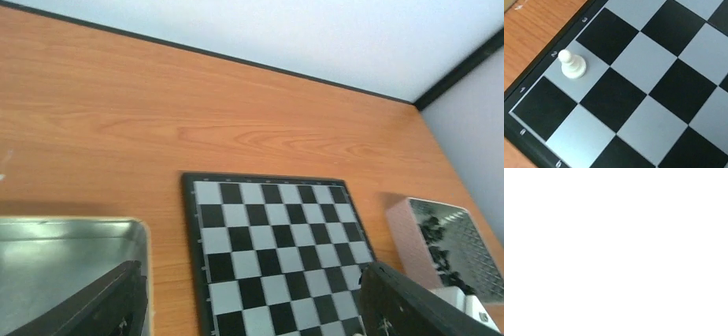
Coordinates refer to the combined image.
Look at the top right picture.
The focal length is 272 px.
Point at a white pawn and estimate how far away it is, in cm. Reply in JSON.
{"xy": [570, 64], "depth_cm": 17.0}
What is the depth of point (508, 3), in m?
0.209
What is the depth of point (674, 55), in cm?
17.8
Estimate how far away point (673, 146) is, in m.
0.165
